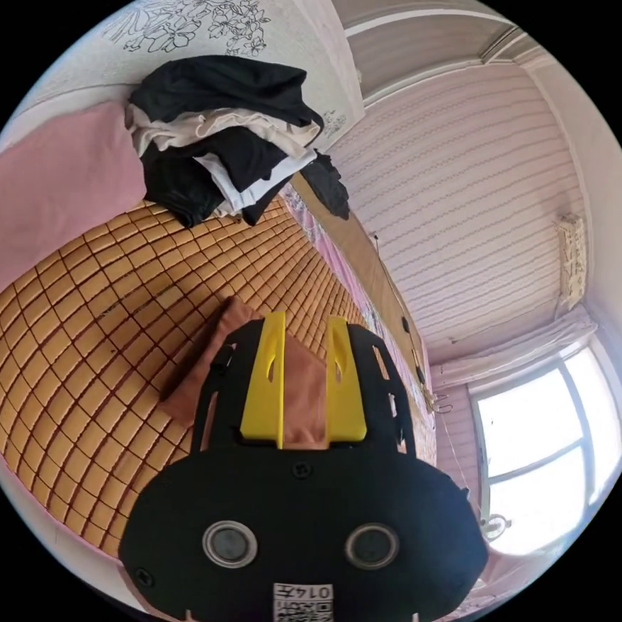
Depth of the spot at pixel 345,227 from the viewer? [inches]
49.5 inches.
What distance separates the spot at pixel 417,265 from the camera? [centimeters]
191.1 centimeters.
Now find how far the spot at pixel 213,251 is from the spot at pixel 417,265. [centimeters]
207.0 centimeters.
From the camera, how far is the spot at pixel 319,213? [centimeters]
96.9 centimeters.
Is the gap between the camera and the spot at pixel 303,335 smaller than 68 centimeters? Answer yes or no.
Yes.
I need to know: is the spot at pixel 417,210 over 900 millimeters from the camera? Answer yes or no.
Yes.
